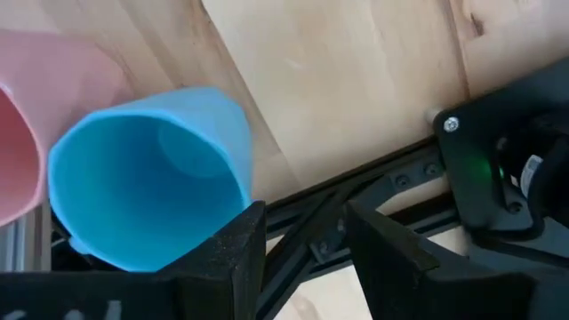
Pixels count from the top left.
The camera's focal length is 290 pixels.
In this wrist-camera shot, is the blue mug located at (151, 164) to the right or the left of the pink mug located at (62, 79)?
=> right
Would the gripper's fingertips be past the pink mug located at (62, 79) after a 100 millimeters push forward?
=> yes
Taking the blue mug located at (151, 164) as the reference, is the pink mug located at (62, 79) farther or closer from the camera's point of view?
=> closer
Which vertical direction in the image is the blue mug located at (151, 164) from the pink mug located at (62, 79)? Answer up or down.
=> down
